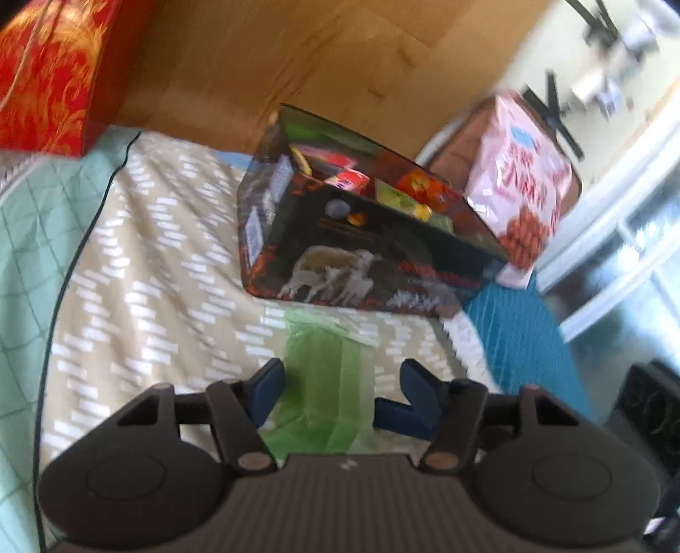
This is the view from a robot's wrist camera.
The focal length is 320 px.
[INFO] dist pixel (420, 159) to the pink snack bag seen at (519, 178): 13 cm
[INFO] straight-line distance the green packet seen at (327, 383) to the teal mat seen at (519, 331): 31 cm
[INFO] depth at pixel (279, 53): 24 cm
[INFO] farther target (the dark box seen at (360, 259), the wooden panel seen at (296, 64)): the wooden panel
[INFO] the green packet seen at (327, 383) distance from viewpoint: 14 cm
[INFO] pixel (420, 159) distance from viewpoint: 39 cm
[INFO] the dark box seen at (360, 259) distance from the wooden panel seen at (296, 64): 22 cm
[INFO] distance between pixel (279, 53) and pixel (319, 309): 25 cm
